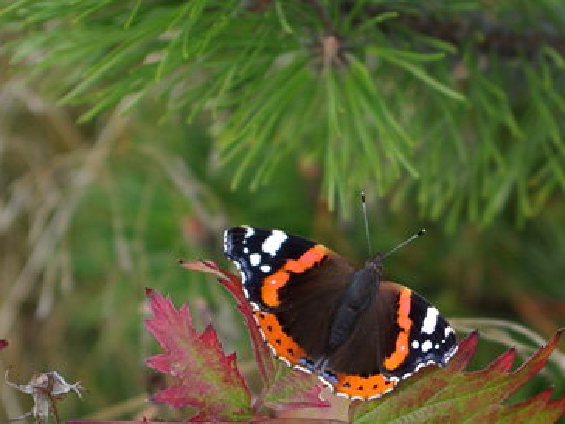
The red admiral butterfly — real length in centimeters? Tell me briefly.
6.5 cm or so.
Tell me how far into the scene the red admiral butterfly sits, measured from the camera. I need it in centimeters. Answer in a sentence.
The red admiral butterfly sits about 31.1 cm away.
